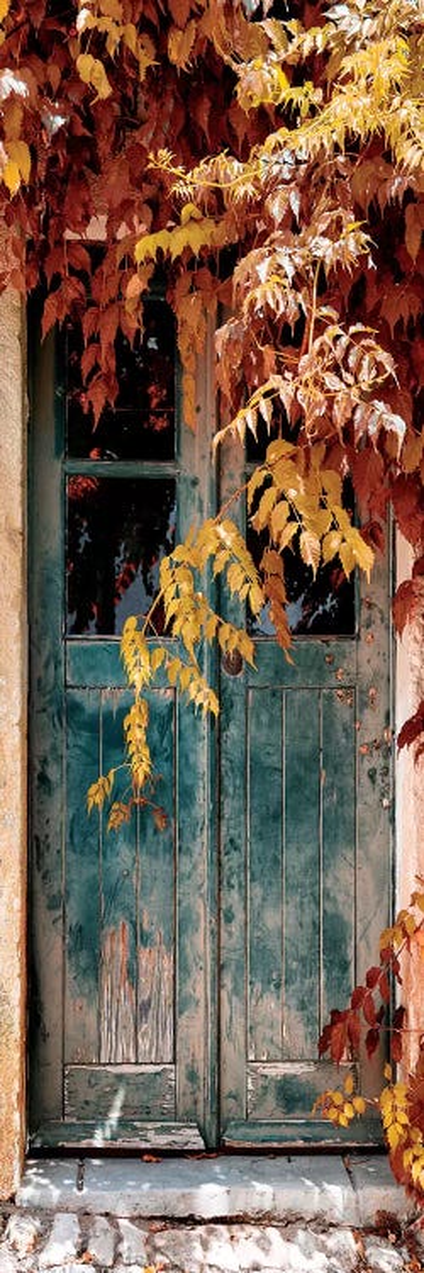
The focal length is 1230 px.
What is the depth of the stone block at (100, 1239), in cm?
302.0
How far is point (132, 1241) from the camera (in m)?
3.02
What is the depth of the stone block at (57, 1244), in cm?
299.8
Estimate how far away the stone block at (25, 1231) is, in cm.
303.1
